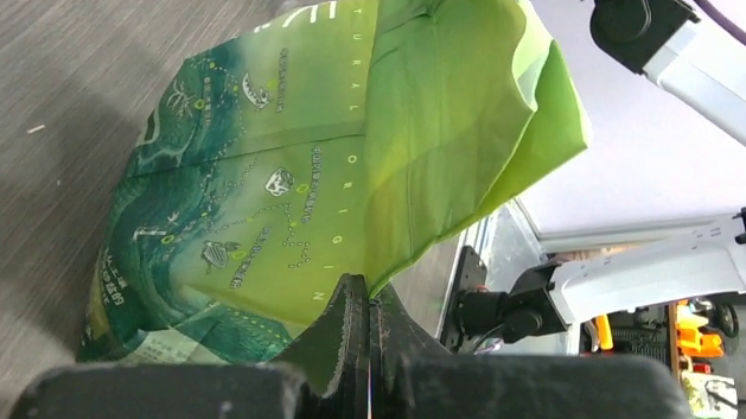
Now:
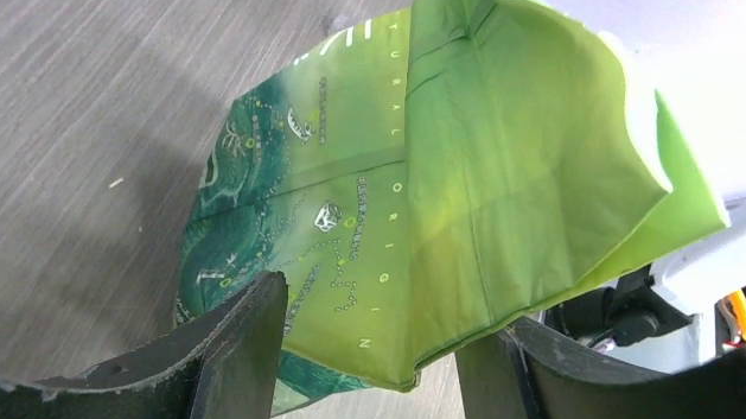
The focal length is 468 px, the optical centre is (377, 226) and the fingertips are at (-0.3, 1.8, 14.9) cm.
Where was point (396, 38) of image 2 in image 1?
[360, 22]
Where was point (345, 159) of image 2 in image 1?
[301, 129]
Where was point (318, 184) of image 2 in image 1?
[271, 150]
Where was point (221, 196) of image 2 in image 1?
[162, 155]
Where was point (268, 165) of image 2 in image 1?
[218, 128]
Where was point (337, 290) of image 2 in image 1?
[289, 249]
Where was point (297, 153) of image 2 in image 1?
[250, 119]
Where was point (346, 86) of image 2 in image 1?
[308, 59]
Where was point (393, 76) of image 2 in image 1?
[354, 57]
